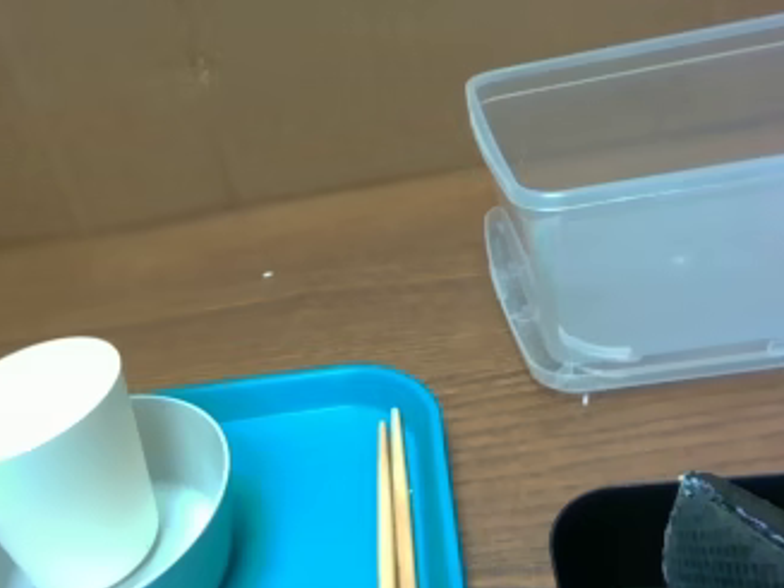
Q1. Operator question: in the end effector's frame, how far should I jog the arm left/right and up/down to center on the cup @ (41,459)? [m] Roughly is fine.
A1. Left 0.09 m, then down 0.12 m

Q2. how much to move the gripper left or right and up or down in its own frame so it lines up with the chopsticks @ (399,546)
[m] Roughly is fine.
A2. Right 0.04 m, then down 0.17 m

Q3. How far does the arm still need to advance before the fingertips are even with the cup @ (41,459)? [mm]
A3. Approximately 143 mm

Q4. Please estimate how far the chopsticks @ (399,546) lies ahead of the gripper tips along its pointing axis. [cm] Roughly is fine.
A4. Approximately 16 cm

